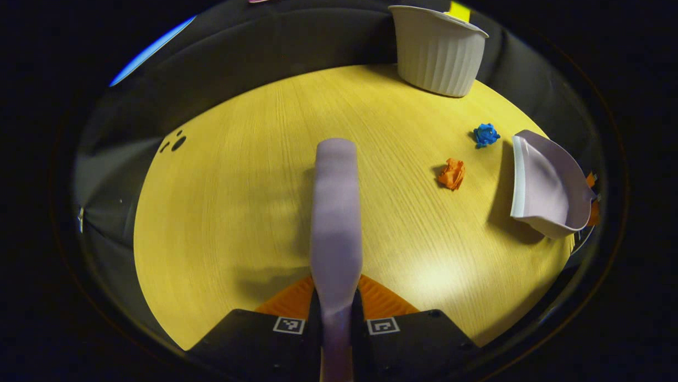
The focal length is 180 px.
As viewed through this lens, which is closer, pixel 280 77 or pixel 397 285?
pixel 397 285

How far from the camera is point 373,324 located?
0.204ft

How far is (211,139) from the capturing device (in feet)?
0.886

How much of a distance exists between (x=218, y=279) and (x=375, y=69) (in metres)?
0.584

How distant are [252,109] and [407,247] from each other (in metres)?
0.378

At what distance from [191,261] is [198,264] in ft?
0.060

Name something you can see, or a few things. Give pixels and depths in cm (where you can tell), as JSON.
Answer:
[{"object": "white ribbed garbage bin", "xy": [438, 50]}, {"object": "blue paper ball", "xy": [485, 134]}, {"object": "yellow desktop", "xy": [246, 174], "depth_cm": 21.9}, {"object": "lilac broom", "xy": [335, 224], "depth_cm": 11.0}, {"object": "orange paper ball", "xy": [452, 173], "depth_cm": 18.1}]

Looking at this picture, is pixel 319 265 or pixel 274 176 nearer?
pixel 319 265

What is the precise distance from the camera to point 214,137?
10.73 inches

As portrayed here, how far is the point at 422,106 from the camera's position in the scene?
0.274m

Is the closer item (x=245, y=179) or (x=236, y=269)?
(x=236, y=269)

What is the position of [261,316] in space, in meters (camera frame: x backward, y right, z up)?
(-0.062, -0.039, -0.073)

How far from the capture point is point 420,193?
0.631ft

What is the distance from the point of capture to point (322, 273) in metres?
0.098

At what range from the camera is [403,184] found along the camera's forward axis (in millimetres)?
199

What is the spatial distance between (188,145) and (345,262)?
41.8 cm

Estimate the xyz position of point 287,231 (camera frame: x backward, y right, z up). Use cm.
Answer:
(-17.7, -5.5, -4.9)

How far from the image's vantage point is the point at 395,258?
0.157 meters
